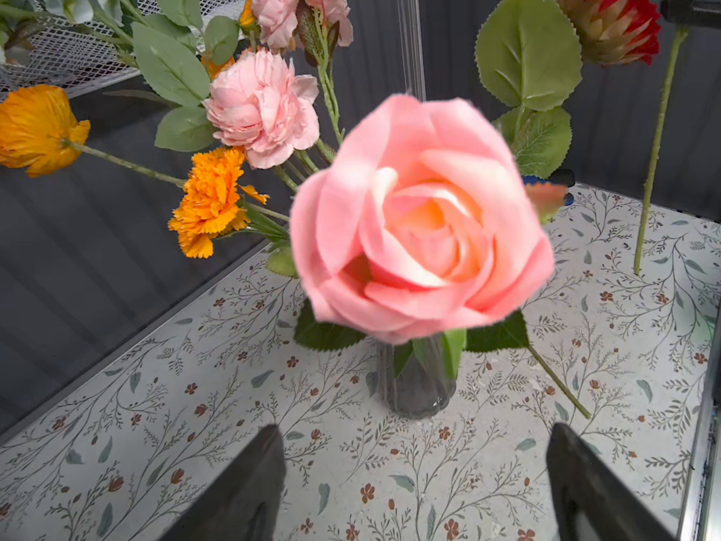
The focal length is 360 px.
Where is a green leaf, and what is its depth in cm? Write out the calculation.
Location: (526, 49)
Edge pixels: (477, 63), (578, 41)
Size in the image = √((578 − 477)² + (63 − 41)²) = 103 px
Actual size ≈ 6.7 cm
Distance = focal length × actual size / size in the image = 360 × 6.7 / 103 = 23.4 cm
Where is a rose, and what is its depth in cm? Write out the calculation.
Location: (260, 112)
Edge pixels: (238, 145), (294, 73)
Size in the image = √((294 − 238)² + (145 − 73)²) = 91 px
Actual size ≈ 5.8 cm
Distance = focal length × actual size / size in the image = 360 × 5.8 / 91 = 22.9 cm
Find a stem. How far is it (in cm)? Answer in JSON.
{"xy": [540, 361], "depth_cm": 47.4}
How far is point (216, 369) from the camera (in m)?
0.528
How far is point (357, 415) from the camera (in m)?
0.461
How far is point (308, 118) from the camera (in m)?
0.252
